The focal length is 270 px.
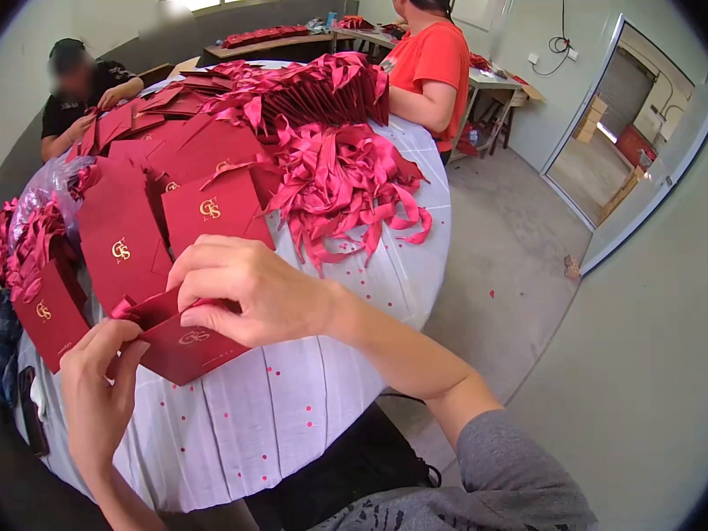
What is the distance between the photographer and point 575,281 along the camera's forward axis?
143.9 cm

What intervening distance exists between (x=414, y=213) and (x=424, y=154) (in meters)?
0.213

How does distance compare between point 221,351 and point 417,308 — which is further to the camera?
point 417,308

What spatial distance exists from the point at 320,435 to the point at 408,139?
0.583 meters

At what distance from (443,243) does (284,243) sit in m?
0.238

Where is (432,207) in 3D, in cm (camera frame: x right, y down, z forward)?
(13.3, -9.9, 44.6)

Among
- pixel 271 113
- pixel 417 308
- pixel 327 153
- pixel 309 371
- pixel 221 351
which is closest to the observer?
pixel 221 351

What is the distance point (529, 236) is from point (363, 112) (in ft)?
5.360

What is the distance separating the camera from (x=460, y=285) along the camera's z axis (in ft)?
4.463

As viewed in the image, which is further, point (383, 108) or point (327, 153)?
point (383, 108)

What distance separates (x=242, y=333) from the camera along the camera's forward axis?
0.581 feet

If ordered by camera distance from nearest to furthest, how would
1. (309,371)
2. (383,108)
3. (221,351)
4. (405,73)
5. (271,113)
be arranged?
(221,351) < (309,371) < (271,113) < (383,108) < (405,73)

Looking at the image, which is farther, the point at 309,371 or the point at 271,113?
the point at 271,113

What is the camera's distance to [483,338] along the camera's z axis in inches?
47.22

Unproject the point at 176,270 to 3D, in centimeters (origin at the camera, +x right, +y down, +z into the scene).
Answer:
(-12.9, 0.3, 16.9)

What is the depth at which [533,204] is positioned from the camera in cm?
181.4

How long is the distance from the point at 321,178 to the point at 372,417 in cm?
41.5

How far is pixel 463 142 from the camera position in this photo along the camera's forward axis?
178.7 cm

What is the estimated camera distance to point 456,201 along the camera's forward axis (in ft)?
5.506

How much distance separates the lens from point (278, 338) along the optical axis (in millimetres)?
189

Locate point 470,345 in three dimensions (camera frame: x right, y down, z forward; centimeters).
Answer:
(55.3, 37.6, 117.7)

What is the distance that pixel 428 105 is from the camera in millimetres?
570

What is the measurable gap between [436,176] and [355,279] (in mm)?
288
